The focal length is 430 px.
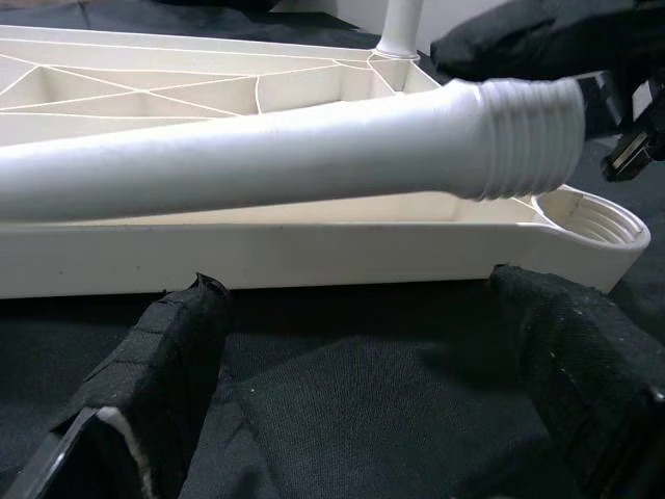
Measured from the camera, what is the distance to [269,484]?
0.417 feet

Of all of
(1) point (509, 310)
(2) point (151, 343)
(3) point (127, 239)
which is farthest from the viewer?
(3) point (127, 239)

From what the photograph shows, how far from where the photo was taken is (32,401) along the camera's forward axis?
0.456ft

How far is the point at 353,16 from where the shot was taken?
2.546 ft

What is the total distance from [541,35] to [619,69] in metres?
0.027

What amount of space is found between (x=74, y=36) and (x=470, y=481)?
46.0cm

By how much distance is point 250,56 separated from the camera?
401 millimetres

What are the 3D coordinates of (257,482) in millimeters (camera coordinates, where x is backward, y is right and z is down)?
(-127, -24, 69)

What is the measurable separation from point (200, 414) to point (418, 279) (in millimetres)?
124

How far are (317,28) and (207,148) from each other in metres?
0.679

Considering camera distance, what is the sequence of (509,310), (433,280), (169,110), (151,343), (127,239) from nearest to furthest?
(151,343), (509,310), (127,239), (433,280), (169,110)

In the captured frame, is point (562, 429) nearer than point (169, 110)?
Yes

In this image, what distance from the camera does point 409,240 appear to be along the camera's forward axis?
0.172m

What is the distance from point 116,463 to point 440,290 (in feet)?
0.541

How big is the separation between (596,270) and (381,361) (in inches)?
4.45

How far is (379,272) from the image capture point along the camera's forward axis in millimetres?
180

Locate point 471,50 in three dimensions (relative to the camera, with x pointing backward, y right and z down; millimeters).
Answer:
(-110, 34, -52)

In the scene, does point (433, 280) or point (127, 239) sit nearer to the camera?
point (127, 239)

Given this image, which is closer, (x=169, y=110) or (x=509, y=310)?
(x=509, y=310)

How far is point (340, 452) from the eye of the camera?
0.451ft

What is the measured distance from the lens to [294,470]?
131 millimetres

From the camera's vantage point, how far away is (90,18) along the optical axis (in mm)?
590

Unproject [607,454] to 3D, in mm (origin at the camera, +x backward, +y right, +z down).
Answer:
(-64, 40, 30)
